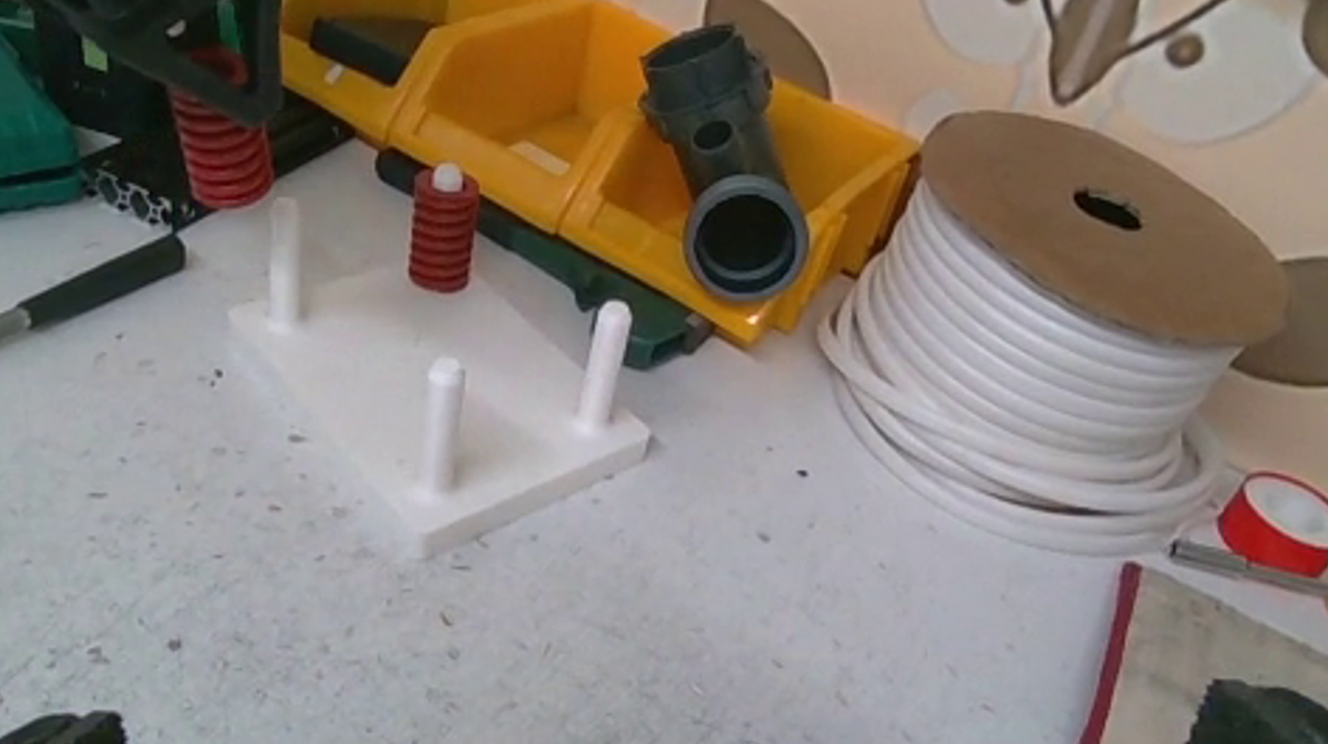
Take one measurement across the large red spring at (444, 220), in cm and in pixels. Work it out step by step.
True span ~ 6.0 cm
Opposite edges: (438, 291), (449, 165)
Span in the image = sqrt((449 - 438)**2 + (291 - 165)**2) = 126 px
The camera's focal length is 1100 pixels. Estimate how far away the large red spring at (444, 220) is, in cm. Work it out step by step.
Distance from the camera = focal length * true span / span in the image = 1100 * 6.0 / 126 = 52.4 cm
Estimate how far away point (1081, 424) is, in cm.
46.1
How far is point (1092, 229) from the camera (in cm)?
46.6
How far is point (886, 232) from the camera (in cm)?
62.3
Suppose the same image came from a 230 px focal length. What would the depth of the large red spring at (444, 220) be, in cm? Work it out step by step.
Distance from the camera = focal length * true span / span in the image = 230 * 6.0 / 126 = 11.0 cm
